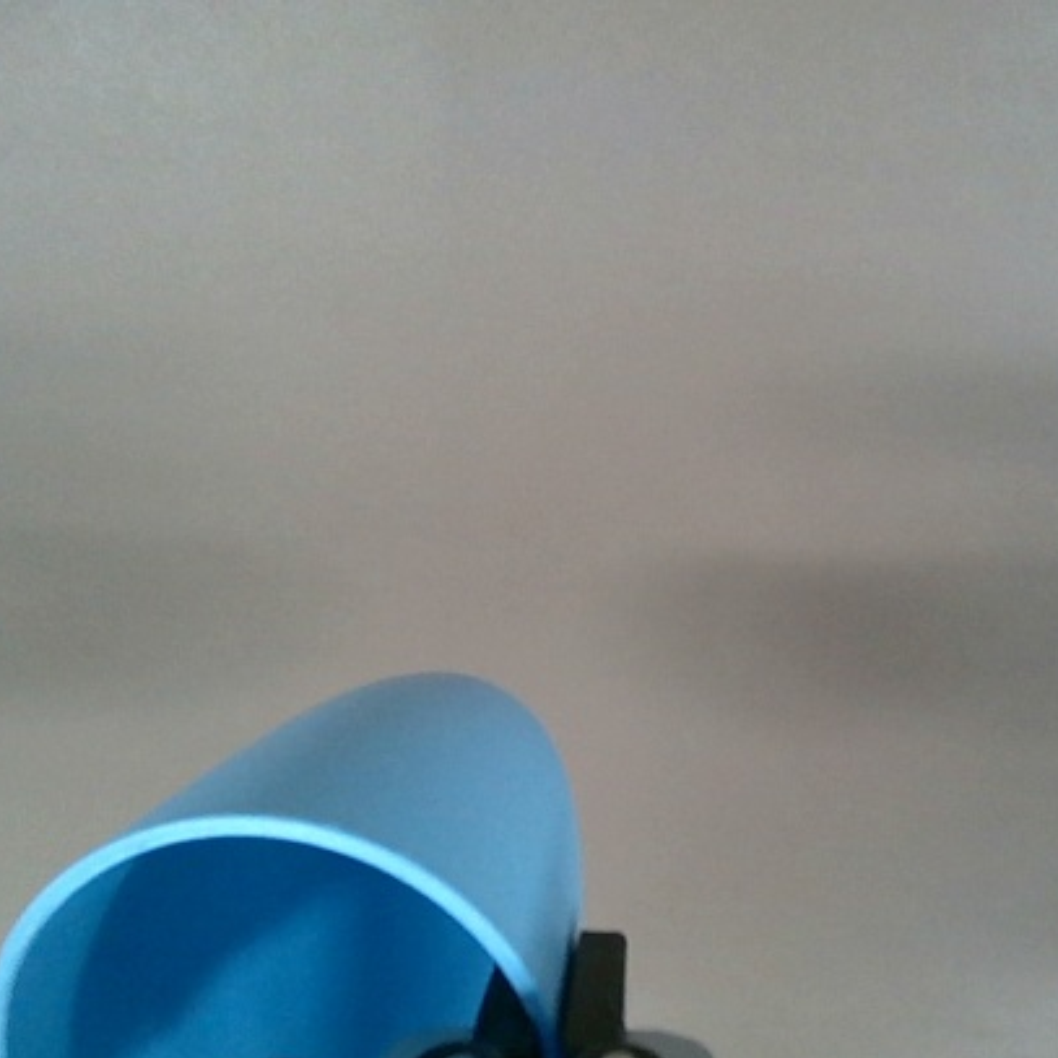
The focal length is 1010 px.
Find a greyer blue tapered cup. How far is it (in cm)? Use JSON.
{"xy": [321, 908], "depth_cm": 21.2}
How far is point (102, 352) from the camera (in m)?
0.396
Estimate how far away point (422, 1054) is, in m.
0.121
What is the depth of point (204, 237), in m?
0.378
